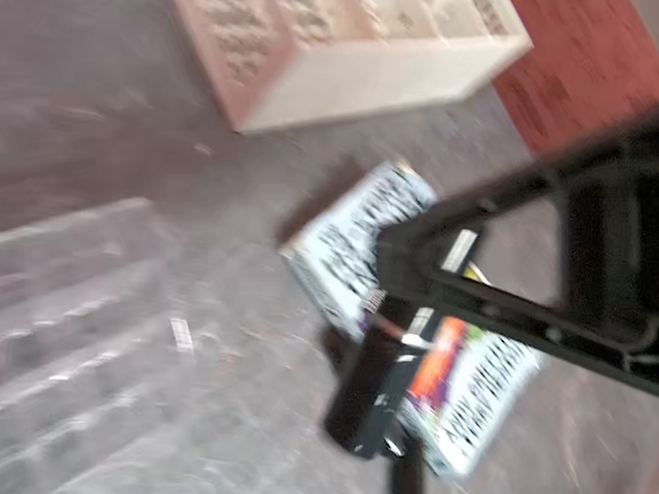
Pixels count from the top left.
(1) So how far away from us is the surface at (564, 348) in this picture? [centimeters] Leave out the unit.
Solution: 12.6
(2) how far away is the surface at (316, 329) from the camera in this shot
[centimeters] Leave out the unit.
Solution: 35.0
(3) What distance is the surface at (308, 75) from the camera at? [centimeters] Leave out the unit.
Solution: 34.2
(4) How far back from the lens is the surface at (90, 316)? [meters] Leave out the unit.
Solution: 0.259
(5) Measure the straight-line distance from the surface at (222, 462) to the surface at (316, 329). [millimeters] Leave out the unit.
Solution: 109
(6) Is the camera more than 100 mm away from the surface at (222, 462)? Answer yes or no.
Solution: yes
